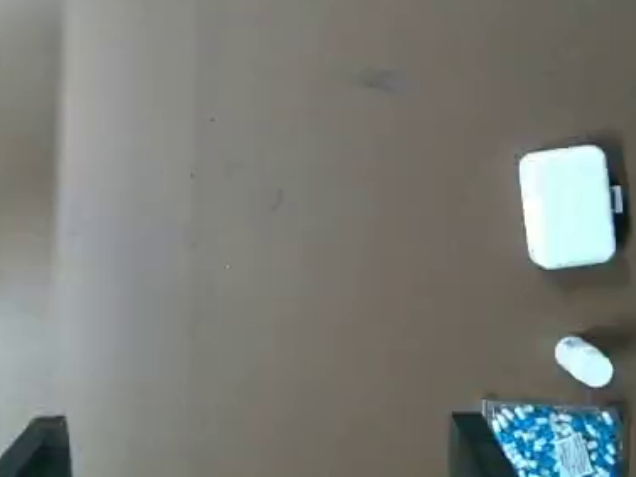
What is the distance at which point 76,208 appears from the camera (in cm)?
62.2

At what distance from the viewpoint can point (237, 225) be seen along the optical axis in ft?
2.057

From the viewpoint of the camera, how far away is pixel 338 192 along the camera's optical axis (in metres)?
0.625

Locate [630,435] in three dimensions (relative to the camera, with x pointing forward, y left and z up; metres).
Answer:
(0.656, -0.304, -0.192)

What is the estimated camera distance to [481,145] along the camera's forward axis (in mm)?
623

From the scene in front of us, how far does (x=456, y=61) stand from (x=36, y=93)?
15.86 inches

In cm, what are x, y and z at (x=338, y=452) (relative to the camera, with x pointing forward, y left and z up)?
(65.3, -1.9, -20.8)

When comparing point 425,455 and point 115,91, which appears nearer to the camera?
point 115,91

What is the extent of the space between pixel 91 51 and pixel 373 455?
18.77 inches

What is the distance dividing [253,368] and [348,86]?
11.27 inches

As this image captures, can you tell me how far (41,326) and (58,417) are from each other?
0.298ft

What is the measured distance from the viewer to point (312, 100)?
2.019 ft

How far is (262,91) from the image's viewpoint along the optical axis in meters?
0.613

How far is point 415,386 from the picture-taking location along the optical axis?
2.124ft

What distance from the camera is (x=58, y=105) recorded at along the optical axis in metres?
0.611

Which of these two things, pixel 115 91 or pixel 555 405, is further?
pixel 555 405

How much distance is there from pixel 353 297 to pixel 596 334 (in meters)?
0.238

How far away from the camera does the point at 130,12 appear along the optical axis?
23.73 inches

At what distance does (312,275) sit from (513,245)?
195 mm

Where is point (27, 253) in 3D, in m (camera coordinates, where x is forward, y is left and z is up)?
(0.627, 0.281, -0.014)
